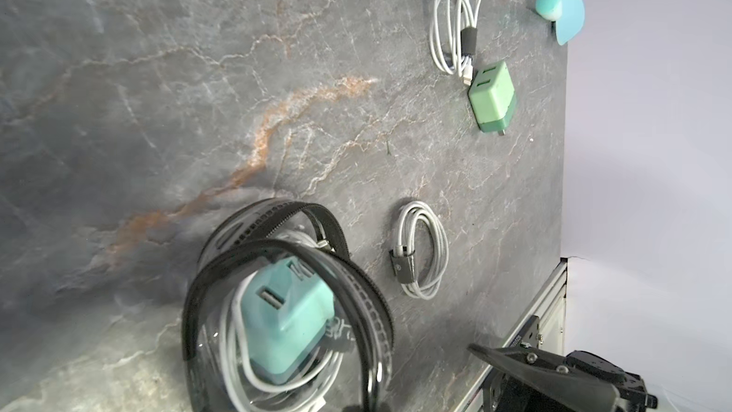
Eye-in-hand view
Query: I need the width of the green adapter near (x=492, y=91).
Options: 7.8 cm | 4.4 cm | 2.5 cm | 13.8 cm
Result: 4.4 cm
